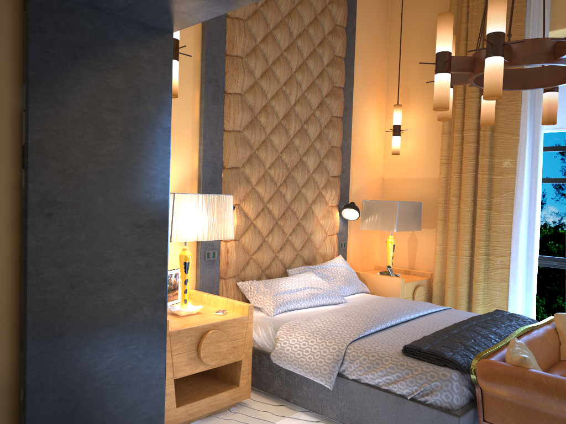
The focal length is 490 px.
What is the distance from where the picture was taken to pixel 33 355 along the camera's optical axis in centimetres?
175

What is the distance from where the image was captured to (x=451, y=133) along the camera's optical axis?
4.90 m

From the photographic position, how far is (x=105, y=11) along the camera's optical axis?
1870 mm

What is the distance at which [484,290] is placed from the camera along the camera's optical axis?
15.3 ft

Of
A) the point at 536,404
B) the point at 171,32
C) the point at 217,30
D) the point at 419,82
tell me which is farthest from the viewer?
the point at 419,82

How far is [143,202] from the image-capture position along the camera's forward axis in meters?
2.04

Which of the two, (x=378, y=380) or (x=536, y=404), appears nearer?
(x=536, y=404)

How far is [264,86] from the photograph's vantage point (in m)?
4.09

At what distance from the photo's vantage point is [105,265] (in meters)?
1.93

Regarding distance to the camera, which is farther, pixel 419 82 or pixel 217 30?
pixel 419 82

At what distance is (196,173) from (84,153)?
6.23 feet

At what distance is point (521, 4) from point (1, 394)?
192 inches

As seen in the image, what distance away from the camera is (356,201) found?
17.3 feet

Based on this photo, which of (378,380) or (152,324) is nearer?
(152,324)

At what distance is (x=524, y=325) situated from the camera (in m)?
3.45

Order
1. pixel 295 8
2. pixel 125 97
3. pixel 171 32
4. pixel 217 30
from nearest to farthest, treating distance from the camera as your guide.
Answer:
pixel 125 97
pixel 171 32
pixel 217 30
pixel 295 8

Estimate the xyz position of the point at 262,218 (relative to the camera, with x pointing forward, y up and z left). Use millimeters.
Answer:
(4148, 33, 171)

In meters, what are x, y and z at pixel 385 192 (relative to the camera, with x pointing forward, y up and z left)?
(5.60, 0.34, -1.17)

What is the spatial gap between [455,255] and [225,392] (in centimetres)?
278

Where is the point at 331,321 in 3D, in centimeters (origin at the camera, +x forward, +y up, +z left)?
(338, -69, -33)

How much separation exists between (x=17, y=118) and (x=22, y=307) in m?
0.66

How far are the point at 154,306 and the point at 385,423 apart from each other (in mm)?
1536

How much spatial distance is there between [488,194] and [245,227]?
2376 mm
